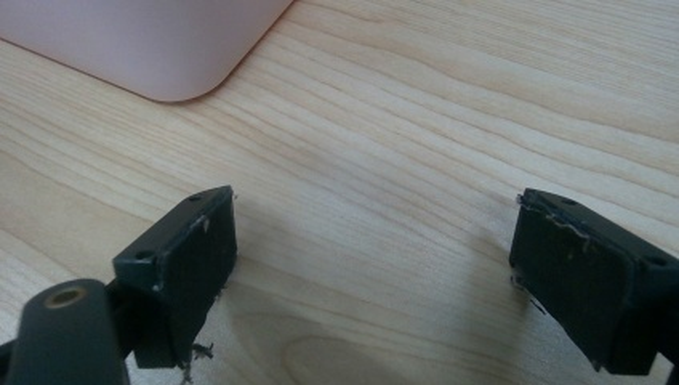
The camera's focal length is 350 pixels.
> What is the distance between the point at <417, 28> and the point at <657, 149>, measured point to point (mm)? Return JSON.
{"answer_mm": 120}
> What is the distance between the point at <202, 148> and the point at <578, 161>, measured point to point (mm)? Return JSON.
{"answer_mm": 160}
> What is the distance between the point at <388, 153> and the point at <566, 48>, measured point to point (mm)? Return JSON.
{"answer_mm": 109}
